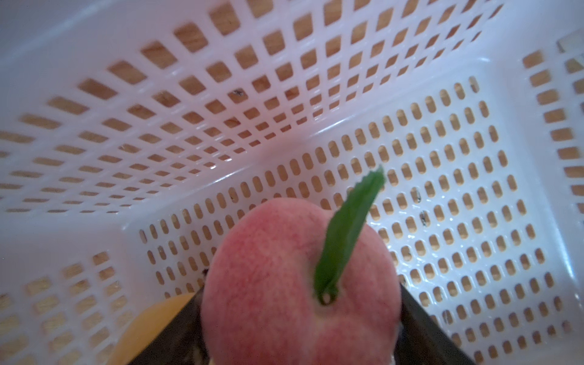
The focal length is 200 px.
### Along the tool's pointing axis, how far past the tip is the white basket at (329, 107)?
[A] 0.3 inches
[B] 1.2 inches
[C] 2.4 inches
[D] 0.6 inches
[C] 2.4 inches

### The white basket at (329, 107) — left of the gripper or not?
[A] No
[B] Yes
[A] No

